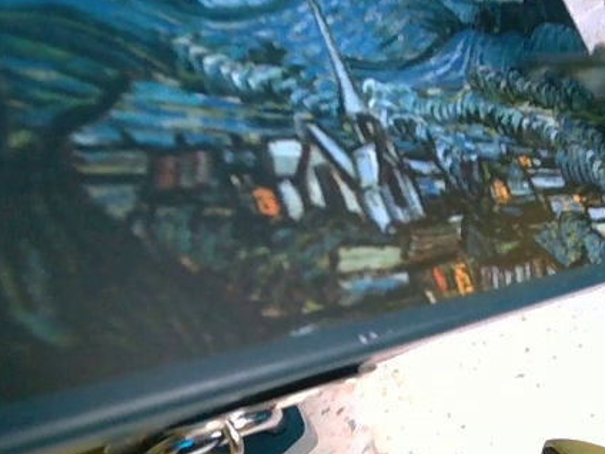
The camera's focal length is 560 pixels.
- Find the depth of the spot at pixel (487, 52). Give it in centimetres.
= 8.3
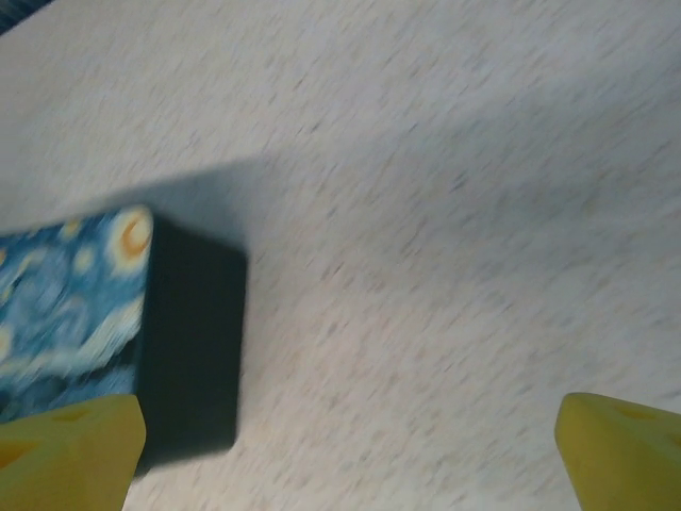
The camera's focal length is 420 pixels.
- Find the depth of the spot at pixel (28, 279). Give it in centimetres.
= 23.3
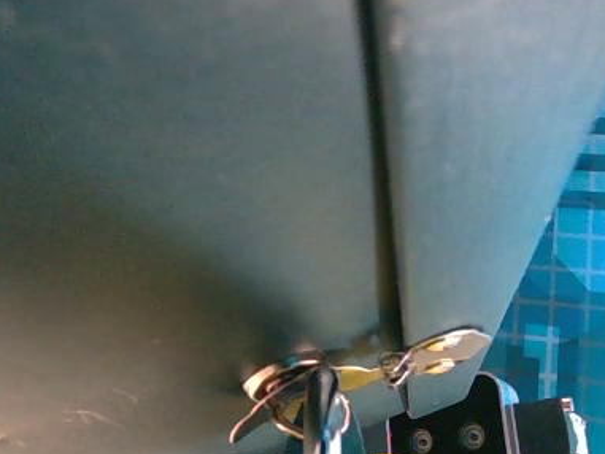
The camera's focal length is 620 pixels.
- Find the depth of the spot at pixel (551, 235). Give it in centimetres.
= 65.2
